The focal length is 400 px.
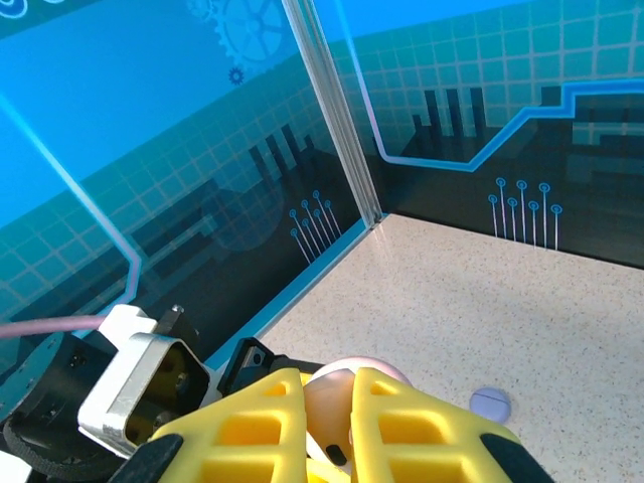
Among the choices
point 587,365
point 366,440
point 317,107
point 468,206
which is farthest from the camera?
point 317,107

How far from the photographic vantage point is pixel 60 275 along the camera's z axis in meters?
0.59

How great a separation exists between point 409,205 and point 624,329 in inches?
18.66

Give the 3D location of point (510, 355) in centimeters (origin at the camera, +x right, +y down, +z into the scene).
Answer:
(27.2, 16.0, 56.9)

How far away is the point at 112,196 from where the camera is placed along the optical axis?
0.62m

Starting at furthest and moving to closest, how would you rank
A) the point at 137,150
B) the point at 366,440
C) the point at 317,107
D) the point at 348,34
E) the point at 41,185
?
the point at 317,107 > the point at 348,34 > the point at 137,150 > the point at 41,185 > the point at 366,440

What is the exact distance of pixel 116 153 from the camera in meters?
0.61

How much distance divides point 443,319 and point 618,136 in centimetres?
36.1

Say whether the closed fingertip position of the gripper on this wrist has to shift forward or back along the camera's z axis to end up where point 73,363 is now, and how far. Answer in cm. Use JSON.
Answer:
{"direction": "forward", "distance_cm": 11.7}

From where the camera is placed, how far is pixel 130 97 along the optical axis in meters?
0.60

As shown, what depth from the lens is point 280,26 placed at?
73.6cm

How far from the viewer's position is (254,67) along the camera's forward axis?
723 mm

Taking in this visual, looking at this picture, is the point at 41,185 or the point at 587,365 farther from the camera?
the point at 41,185

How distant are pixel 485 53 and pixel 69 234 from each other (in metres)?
0.68

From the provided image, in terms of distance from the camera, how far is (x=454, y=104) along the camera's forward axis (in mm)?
665

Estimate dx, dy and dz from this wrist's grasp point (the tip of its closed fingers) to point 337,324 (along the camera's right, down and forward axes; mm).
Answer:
(25, 113, 644)

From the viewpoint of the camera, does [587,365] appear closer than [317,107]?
Yes

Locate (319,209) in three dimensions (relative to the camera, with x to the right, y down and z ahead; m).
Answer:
(-0.009, -0.082, 0.909)

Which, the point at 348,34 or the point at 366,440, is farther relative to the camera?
the point at 348,34

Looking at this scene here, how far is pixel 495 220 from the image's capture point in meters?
0.75

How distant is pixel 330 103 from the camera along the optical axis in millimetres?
834

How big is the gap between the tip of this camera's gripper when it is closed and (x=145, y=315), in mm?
129

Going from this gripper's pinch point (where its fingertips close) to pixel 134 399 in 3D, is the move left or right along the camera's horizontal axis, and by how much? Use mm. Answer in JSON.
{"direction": "left", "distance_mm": 70}

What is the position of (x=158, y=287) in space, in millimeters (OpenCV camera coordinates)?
(-294, 75, 701)

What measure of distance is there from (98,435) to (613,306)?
66.6cm

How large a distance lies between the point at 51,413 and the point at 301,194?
699mm

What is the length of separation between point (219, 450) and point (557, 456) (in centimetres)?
53.3
